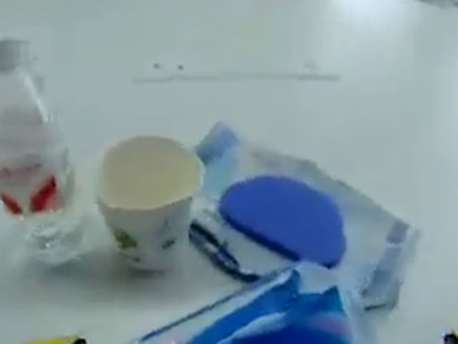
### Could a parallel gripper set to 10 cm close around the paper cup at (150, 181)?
yes

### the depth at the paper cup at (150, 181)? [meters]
It's about 0.224 m away.

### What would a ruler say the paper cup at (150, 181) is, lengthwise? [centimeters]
Looks like 8.8 cm.

